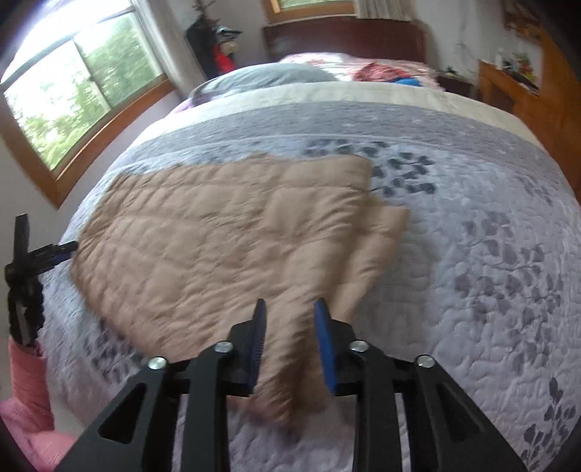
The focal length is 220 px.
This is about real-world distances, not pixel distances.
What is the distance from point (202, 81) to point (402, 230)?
2.261 m

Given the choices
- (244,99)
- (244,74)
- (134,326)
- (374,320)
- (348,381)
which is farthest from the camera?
(244,74)

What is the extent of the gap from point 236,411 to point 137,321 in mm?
155

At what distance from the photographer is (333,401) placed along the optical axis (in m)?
0.150

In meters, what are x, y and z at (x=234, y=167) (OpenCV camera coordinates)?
(-0.077, -0.109, 0.285)

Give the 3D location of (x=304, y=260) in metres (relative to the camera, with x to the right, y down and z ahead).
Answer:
(0.012, 0.011, 0.197)

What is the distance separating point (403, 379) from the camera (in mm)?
61

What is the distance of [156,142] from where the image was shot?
0.560m

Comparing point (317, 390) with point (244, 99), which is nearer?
point (317, 390)

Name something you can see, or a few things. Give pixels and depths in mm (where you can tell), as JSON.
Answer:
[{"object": "grey-lilac leaf-patterned quilted bedspread", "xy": [490, 254]}, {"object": "tan quilted padded jacket", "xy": [225, 232], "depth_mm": 239}]

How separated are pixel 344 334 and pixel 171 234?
249 millimetres

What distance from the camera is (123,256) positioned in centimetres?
26.2

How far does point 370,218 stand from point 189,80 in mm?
2149

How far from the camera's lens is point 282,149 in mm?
339

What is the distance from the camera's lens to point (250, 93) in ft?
1.930

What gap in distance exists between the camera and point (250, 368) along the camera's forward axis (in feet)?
0.228

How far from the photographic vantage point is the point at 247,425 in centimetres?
15.1

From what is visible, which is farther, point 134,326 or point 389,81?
point 389,81
